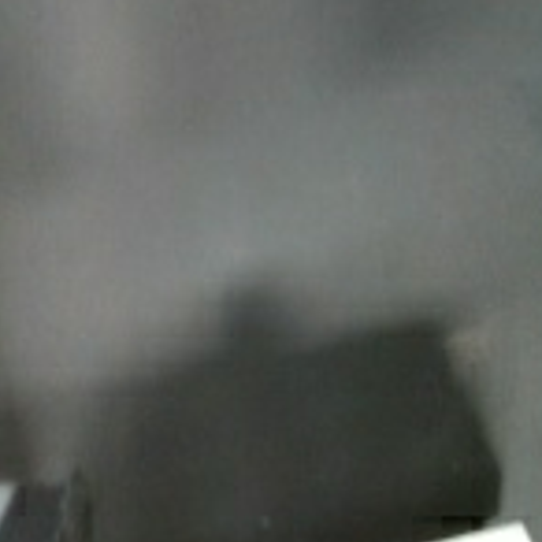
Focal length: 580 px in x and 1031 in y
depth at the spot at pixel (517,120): 117 mm
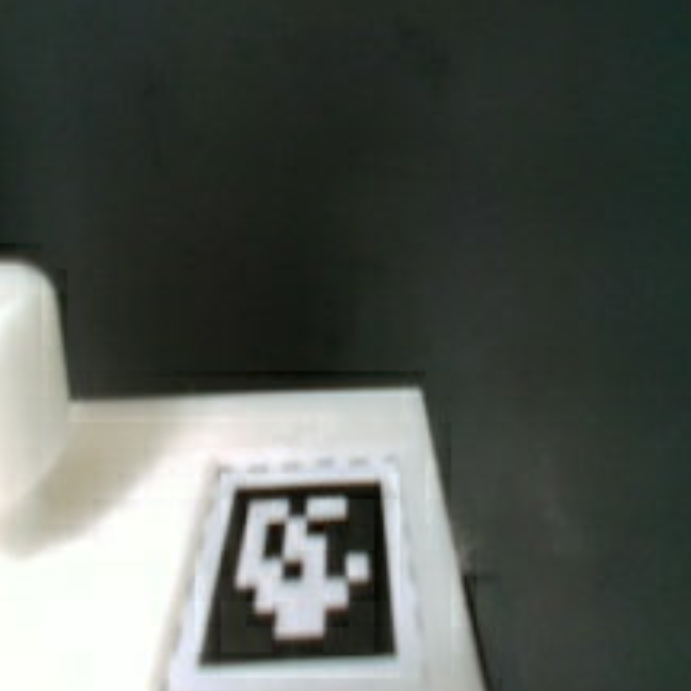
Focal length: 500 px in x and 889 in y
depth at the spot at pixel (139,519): 77 mm
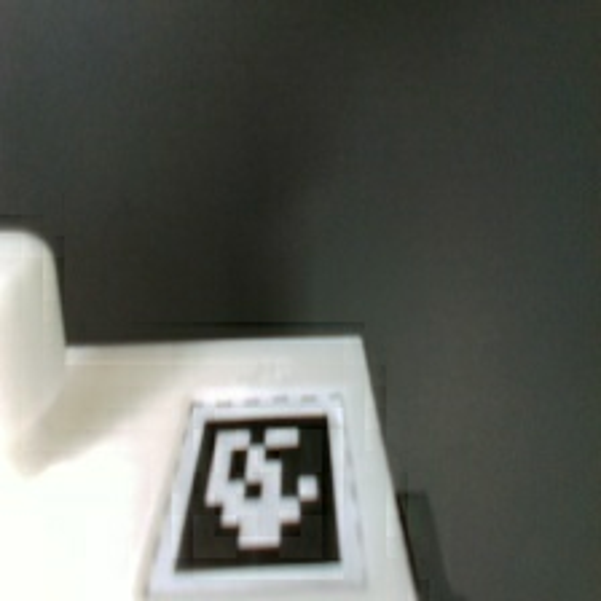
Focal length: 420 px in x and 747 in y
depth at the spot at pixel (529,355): 137 mm
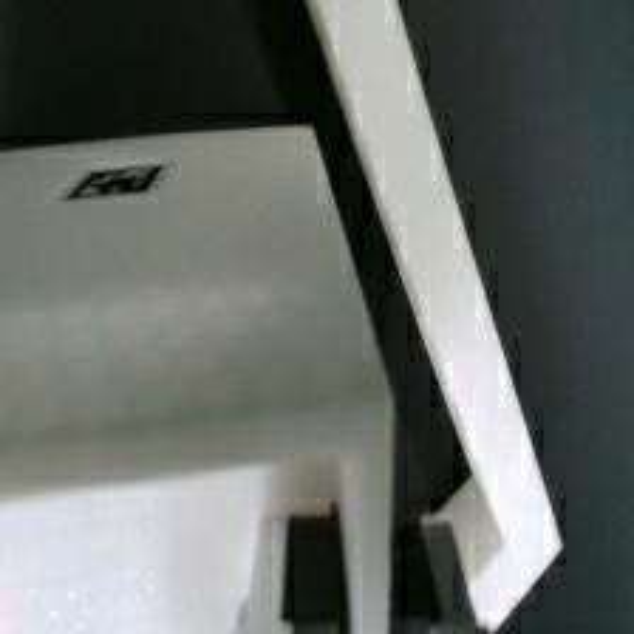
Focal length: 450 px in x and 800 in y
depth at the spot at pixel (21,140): 156 mm
